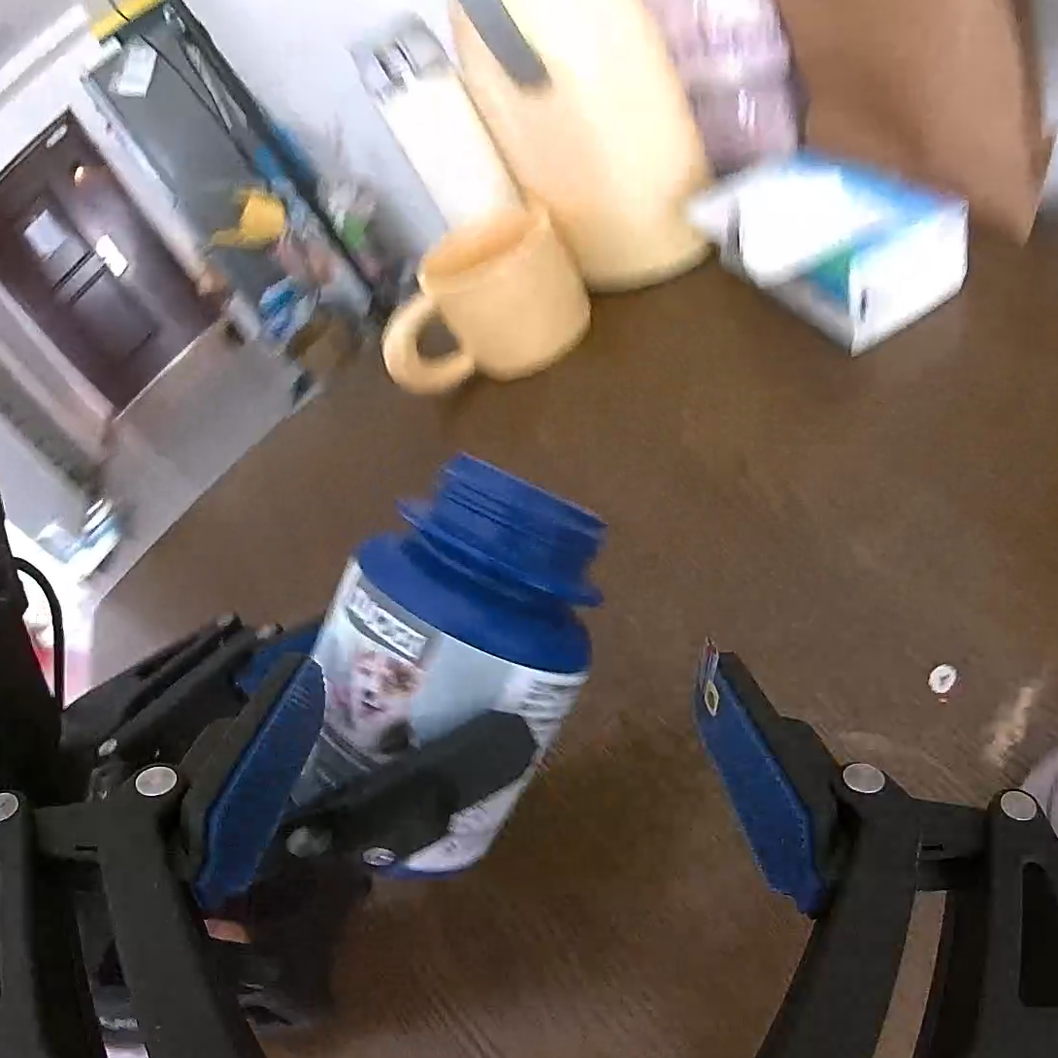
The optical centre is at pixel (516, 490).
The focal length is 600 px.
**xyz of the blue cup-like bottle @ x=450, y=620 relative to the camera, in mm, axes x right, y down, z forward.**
[-12, 26, 119]

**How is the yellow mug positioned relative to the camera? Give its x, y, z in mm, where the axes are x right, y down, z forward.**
[-3, -121, 338]

